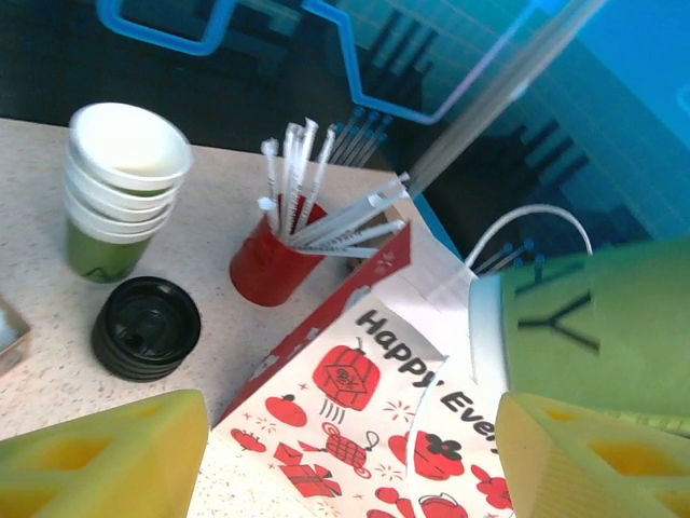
<question>Would a leftward sideways sweep of the gripper, in the camera's view, be the direction that could clip the cup?</question>
<answer>Yes.</answer>
<question>Seen from the wrist camera, if a straight sideways move brings the gripper against the cup, which side of the cup, right or left, gets touched?</question>
<answer>Right.</answer>
